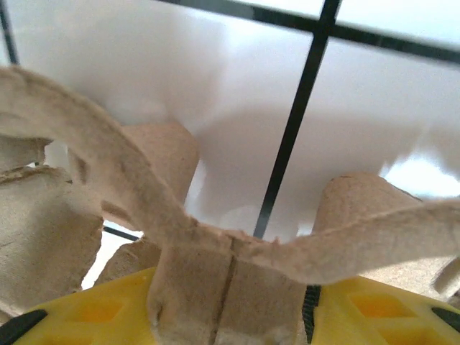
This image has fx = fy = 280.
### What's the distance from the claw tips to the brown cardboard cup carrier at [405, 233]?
~0.056 metres.

